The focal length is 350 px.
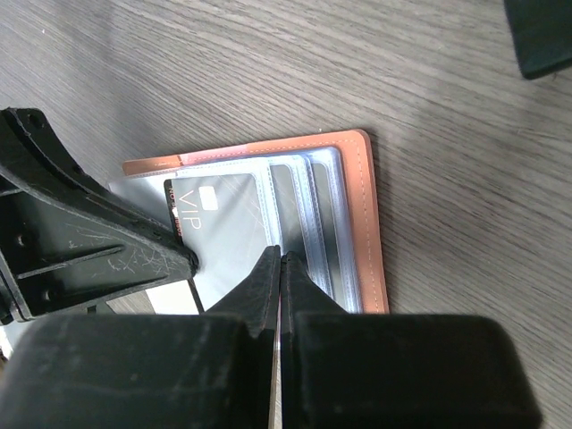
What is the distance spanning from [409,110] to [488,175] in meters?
0.032

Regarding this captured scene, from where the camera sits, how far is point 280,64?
0.141 meters

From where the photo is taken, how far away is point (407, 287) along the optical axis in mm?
137

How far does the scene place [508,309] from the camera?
0.382ft

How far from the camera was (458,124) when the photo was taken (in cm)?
10.9

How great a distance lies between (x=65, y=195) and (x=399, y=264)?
0.499 ft

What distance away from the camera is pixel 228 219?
0.161m

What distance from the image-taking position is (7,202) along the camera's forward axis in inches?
6.22

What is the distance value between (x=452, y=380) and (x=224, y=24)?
6.32 inches

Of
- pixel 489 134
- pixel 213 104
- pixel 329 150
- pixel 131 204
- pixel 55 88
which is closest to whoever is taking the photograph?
pixel 489 134

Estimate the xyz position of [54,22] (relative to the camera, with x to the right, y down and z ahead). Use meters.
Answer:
(-0.159, -0.131, 0.237)

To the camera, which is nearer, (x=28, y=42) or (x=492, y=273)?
(x=492, y=273)

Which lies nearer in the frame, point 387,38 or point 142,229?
point 387,38

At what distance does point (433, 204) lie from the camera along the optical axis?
121mm

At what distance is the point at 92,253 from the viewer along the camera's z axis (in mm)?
170

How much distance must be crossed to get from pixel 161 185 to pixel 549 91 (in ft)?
0.525

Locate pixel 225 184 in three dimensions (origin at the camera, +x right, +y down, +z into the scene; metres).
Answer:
(-0.027, -0.013, 0.154)

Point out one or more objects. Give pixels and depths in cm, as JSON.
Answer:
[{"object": "holder", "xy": [372, 224], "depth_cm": 13.2}]
